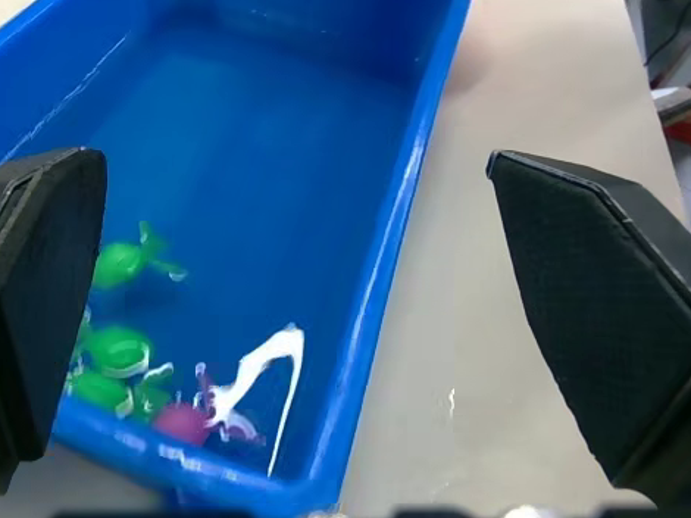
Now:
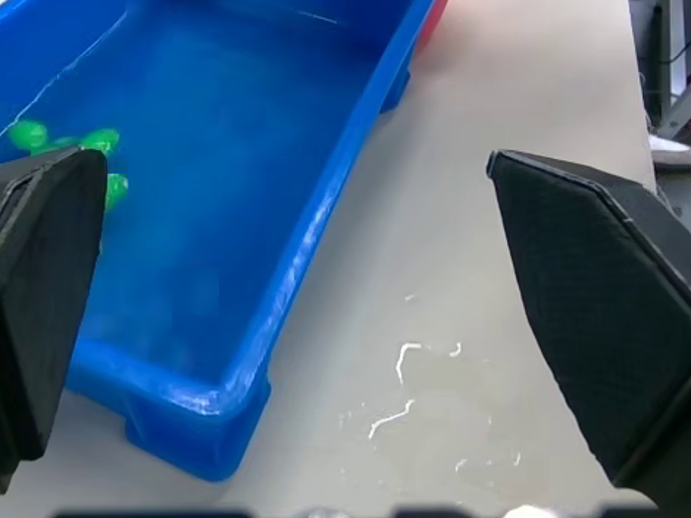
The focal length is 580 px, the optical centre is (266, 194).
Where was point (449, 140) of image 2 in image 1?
[478, 166]
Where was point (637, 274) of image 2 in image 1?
on the gripper
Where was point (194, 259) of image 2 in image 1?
[230, 310]
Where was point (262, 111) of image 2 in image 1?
[284, 139]
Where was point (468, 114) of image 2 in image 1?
[494, 137]
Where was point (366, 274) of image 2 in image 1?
[413, 317]
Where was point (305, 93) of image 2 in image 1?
[326, 119]
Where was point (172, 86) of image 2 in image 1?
[185, 113]
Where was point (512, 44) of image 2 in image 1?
[527, 63]
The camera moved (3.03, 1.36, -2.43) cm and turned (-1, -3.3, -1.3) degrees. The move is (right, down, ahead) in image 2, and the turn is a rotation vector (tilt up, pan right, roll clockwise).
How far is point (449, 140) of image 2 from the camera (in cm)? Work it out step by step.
Same point in image 1: (478, 166)
Lens distortion: small
With the camera's turn undone = (478, 166) rotated by (1, 3.3, 1.3) degrees = (518, 160)
Parallax in x = 518 - 449 = 69 px
Pixels from centre = 518 - 266 = 252 px
Depth = (focal length × move right - pixels from centre × move ahead) / parallax = (580 × 3.03 - 252 × (-2.43)) / 69 = (1757.4 - (-612.36)) / 69 = 2369.76 / 69 = 34.3 cm
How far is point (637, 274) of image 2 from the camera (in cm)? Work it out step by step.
Same point in image 1: it moves with the camera, so can't triangulate
Estimated depth ≈ 6.4 cm
